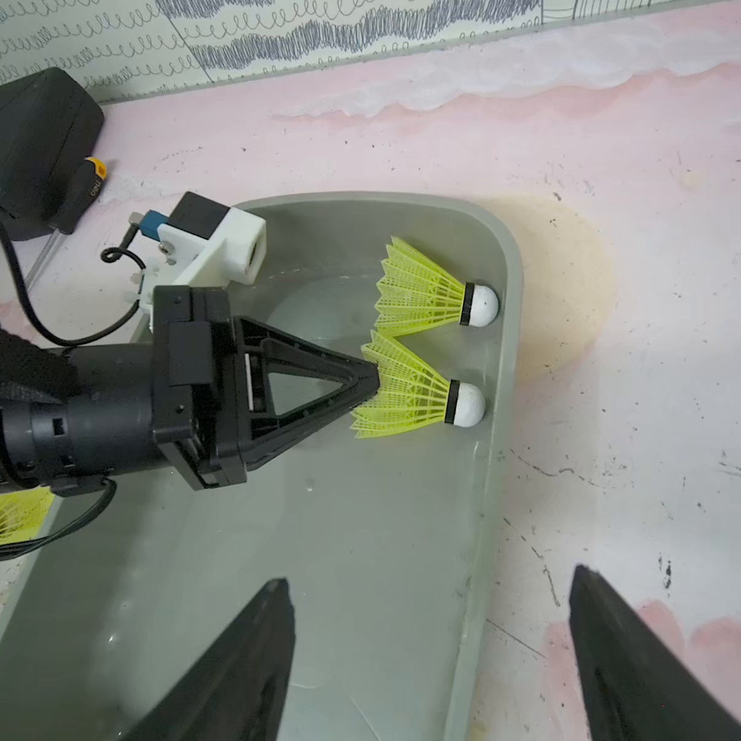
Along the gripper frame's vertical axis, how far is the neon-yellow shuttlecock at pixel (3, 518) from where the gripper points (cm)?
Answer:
Down 15.3cm
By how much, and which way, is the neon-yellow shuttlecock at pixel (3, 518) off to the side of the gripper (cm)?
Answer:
Left 32.8cm
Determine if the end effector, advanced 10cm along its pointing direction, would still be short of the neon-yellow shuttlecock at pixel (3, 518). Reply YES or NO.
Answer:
YES
